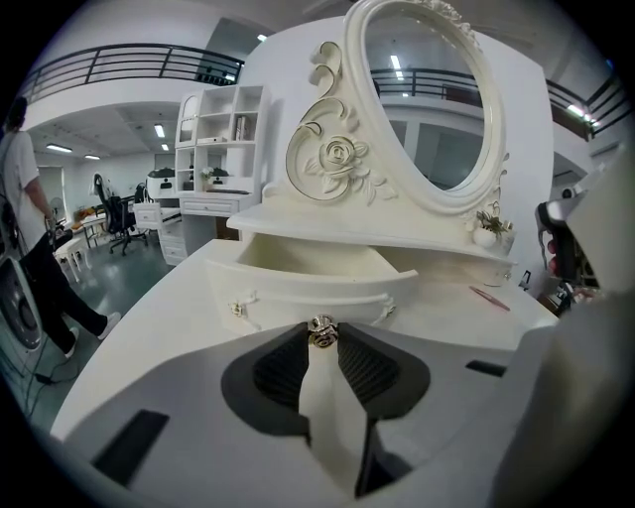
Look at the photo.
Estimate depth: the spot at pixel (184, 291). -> The depth is 0.150 m.
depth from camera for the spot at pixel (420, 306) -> Roughly 0.189 m from the viewpoint.
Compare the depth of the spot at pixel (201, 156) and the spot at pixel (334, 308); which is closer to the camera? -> Closer: the spot at pixel (334, 308)
